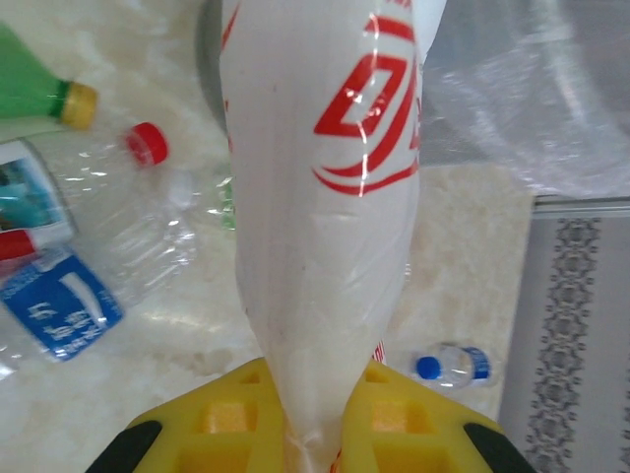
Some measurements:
Checking the bottle at (31, 93) against the red cap at (145, 138), the one with less depth is the bottle.
Measured across, the red cap at (145, 138) comes to 27mm.
Going straight from the bottle at (31, 93) to the red cap at (145, 138) covers 71mm.
